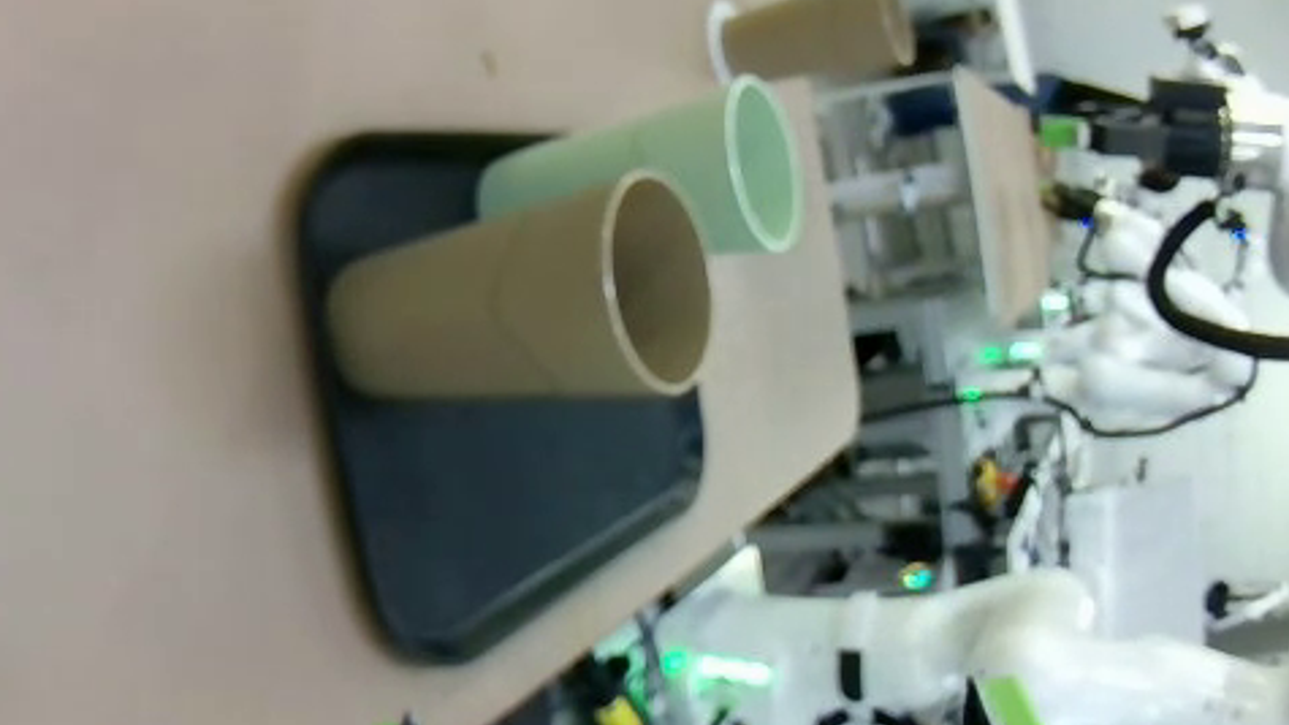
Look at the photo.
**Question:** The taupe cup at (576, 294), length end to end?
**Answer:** About 16.7 centimetres

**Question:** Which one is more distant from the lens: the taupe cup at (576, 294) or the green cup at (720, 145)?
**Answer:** The green cup

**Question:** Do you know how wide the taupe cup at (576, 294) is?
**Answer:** About 7.1 centimetres

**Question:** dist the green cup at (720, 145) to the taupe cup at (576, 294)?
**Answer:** About 13.7 centimetres

